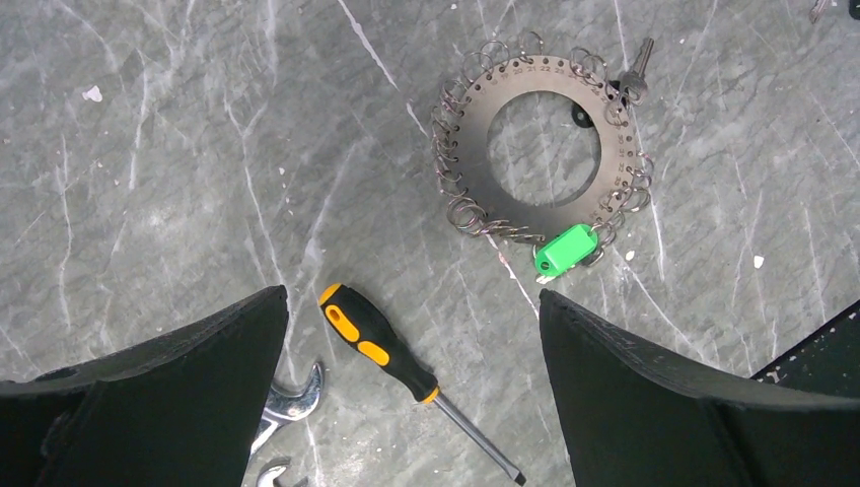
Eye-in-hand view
- Pick right or left: which side of the black-and-yellow handle at <362, 327> is the key at <634, 86> on in the image?
A: left
B: right
- B
- Which sideways move, left or right, gets the gripper away from the green tag at <571, 248>?
A: left
B: right
- A
- To head to the black-and-yellow handle at <362, 327>, should the key at <634, 86> move down or up in the image?
A: up
B: down
- B
- Considering only the image's vertical axis, to reach the green tag at <571, 248>, which way does the black-and-yellow handle at <362, 327> need to move?
A: up
B: down
- A
